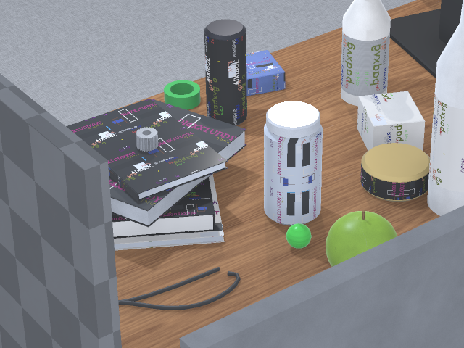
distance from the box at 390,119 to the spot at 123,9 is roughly 1.96 m
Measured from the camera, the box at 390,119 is 1.77 m away.
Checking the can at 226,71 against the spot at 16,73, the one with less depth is the can at 226,71.
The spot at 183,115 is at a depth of 1.77 m.
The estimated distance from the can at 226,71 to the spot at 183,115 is 0.09 m.
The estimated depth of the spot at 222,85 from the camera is 1.82 m.
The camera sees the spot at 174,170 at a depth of 1.65 m.
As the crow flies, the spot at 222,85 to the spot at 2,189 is 0.68 m.
